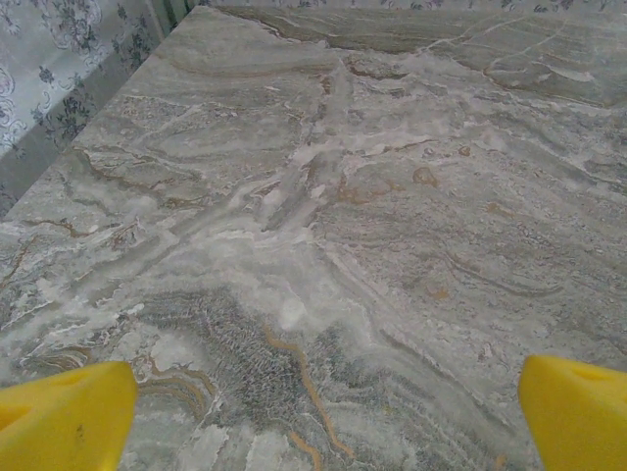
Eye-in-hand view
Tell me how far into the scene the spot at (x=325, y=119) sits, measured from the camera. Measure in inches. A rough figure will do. 10 in.
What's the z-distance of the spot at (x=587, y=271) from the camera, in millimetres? 175 mm.
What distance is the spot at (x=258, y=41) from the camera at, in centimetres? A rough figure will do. 33 cm.
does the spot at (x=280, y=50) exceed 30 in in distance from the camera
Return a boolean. False
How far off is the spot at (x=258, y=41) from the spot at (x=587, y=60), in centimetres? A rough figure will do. 26 cm.
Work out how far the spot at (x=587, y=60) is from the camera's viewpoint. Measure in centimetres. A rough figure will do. 28 cm.
